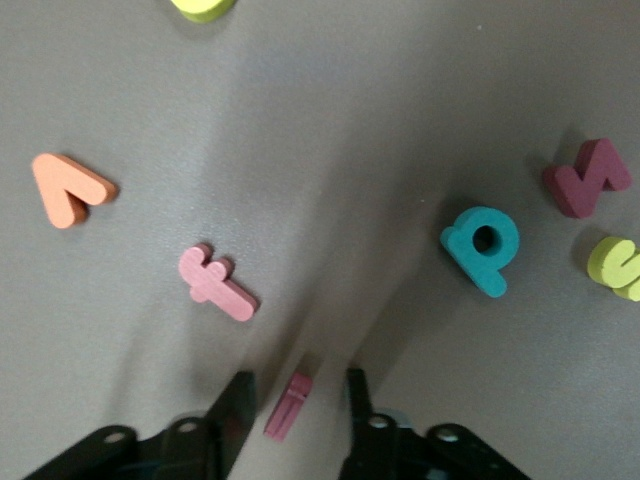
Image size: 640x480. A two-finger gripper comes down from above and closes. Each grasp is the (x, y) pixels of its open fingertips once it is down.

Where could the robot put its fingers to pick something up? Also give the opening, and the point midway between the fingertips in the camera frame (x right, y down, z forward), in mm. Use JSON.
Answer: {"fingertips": [[38, 138], [101, 234]], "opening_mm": 39, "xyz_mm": [-90, -21, 138]}

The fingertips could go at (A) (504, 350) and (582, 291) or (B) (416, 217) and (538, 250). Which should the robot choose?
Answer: B

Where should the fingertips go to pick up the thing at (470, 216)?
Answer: [[461, 314], [508, 183]]

